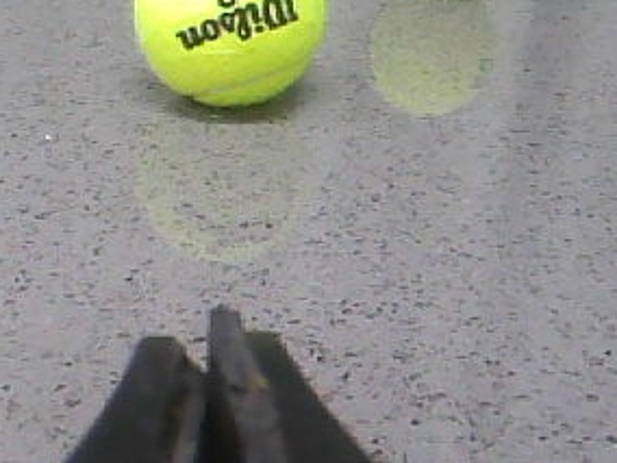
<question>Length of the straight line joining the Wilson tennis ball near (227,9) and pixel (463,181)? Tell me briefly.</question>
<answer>Roughly 0.093 meters.</answer>
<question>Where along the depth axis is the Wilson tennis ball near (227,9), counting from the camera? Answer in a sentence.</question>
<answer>That's 0.342 meters.</answer>
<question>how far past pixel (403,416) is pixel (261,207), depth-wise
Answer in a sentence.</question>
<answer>My estimate is 0.077 meters.</answer>
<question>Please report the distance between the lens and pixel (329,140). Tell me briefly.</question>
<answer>Roughly 0.361 meters.</answer>
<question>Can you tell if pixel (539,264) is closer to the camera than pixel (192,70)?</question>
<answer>yep</answer>
